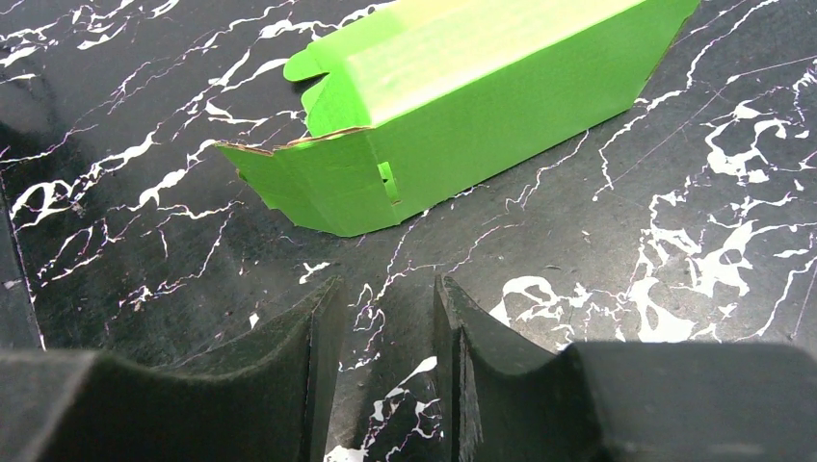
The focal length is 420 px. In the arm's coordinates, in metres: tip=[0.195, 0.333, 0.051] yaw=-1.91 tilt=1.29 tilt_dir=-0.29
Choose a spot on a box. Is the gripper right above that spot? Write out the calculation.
Box: pixel (463, 96)
Spot straight below the gripper: (403, 308)
Offset right in the image: about 0.031 m
Offset up in the image: about 0.046 m
Image right, in the arm's axes = (cos(yaw), sin(yaw)) = (cos(-1.91), sin(-1.91)) = (-0.333, -0.943)
Image up, in the arm's axes = (-sin(yaw), cos(yaw)) = (0.943, -0.333)
Move = offset right * image right + offset up * image up = 0.031 * (-0.333, -0.943) + 0.046 * (0.943, -0.333) = (0.033, -0.045) m
Target = tip + move = (0.195, 0.333) + (0.033, -0.045) = (0.228, 0.288) m
Length of the move = sqrt(0.033^2 + (-0.045)^2) = 0.056 m
Lined up (within 0.02 m)? 0.056 >= 0.02, so no
